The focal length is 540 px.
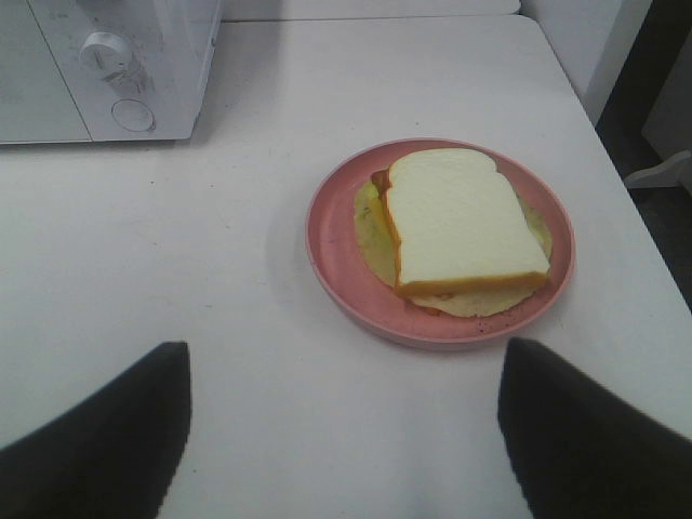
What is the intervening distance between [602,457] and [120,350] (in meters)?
0.376

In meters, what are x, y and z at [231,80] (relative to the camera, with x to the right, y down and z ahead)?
(-0.127, -0.177, 0.605)

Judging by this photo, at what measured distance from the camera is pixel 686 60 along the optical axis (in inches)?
55.80

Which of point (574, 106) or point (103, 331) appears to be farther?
point (574, 106)

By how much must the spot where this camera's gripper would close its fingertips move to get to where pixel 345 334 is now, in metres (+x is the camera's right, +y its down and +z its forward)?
(0.000, 0.040, 0.281)

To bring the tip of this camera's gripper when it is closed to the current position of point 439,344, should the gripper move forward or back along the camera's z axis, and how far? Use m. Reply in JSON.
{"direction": "forward", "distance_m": 0.250}

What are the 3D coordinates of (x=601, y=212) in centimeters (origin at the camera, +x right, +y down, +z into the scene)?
(22.6, -2.3, 48.1)

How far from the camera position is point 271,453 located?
34.7 cm

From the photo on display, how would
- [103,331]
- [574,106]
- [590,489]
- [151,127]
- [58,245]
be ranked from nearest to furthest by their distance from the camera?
[590,489] < [103,331] < [58,245] < [151,127] < [574,106]

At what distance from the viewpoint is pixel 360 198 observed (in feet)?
1.498

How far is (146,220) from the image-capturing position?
1.556ft

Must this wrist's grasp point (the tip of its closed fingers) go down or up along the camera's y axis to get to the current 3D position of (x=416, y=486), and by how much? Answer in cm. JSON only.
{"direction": "down", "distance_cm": 12.1}

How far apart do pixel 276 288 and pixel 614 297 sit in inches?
10.39

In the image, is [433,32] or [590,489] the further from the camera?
[433,32]

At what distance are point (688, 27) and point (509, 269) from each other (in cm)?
158.7

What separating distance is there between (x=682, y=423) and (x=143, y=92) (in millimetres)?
482

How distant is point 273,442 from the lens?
0.351m

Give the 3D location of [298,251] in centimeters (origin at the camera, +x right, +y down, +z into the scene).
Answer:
(-3.9, 1.0, 45.1)

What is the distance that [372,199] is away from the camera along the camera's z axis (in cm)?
44.6

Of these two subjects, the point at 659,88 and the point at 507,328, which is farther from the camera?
the point at 659,88

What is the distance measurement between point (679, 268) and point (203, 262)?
132.6 cm

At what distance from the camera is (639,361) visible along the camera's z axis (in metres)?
0.389

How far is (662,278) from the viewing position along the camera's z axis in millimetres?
436

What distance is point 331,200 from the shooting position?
1.525ft

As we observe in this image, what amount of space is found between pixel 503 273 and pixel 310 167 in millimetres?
220

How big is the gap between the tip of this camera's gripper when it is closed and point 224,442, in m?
0.264

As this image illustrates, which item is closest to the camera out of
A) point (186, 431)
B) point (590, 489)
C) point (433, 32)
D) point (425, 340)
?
point (590, 489)
